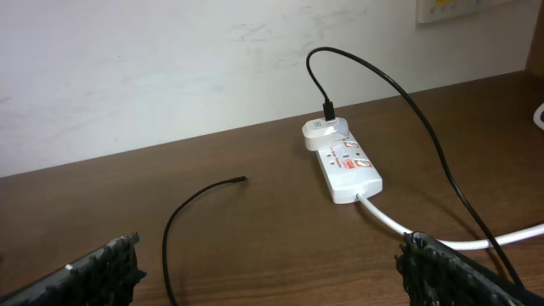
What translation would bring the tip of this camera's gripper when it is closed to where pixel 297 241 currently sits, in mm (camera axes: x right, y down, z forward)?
(31, 66, 214)

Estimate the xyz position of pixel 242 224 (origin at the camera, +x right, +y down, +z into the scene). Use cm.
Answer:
(-3.4, 9.2, 35.1)

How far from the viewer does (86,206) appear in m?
0.469

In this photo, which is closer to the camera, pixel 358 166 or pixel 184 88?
pixel 358 166

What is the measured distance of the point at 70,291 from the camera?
0.064m

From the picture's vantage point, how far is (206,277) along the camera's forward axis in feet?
0.957

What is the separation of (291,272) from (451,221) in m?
0.177

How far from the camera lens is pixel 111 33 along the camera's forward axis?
0.520m

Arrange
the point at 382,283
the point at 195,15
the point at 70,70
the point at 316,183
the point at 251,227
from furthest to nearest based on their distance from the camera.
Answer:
the point at 70,70, the point at 195,15, the point at 316,183, the point at 251,227, the point at 382,283

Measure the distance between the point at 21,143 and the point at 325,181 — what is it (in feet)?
2.266

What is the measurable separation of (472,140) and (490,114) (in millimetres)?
99

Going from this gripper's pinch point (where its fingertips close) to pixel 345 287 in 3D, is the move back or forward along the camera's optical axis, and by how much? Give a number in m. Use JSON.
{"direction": "forward", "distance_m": 0.156}

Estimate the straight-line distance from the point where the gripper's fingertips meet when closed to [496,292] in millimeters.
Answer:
61

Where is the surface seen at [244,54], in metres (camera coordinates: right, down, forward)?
(-0.050, -0.194, 0.549)

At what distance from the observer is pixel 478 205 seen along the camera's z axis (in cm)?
30.0

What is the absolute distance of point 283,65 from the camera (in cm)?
56.2

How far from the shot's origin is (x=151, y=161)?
0.570 m

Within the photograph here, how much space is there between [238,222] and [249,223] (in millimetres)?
17

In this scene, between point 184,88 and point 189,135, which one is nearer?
point 184,88

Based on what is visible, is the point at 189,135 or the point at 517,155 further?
the point at 189,135

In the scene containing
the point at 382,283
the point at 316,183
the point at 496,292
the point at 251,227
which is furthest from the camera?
the point at 316,183

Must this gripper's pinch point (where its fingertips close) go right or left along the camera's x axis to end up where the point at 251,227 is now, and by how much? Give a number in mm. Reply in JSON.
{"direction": "left", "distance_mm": 23}

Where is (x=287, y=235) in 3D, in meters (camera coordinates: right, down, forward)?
(0.021, 0.097, 0.319)

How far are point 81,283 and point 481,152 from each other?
1.505ft

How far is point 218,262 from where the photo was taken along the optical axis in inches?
12.08

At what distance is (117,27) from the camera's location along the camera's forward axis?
0.515 m

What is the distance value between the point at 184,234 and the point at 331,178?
203 millimetres
